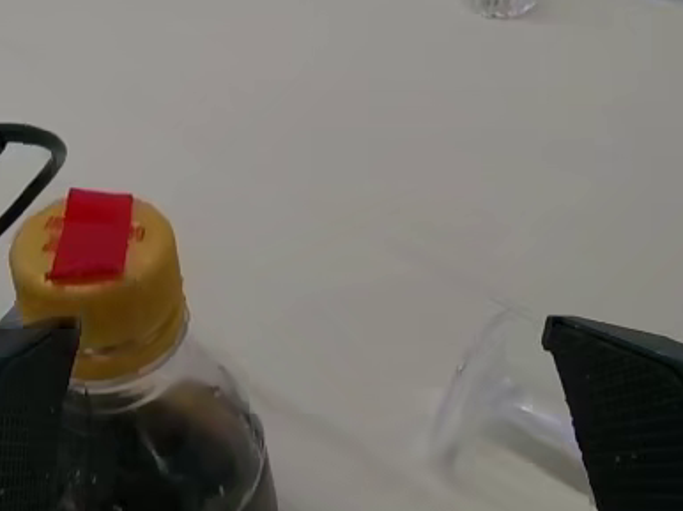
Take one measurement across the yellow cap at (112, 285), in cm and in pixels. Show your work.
Physical span ~ 3.0 cm
Edge pixels: (19, 303), (180, 273)
Apparent span = sqrt((180 - 19)**2 + (303 - 273)**2) = 164 px
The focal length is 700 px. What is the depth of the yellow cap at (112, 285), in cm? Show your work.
Distance = focal length * physical span / apparent span = 700 * 3.0 / 164 = 12.8 cm
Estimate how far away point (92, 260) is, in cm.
12.2
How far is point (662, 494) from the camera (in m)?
0.077
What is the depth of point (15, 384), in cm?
7.9
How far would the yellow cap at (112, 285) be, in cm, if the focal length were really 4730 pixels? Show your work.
Distance = focal length * physical span / apparent span = 4730 * 3.0 / 164 = 86.5 cm
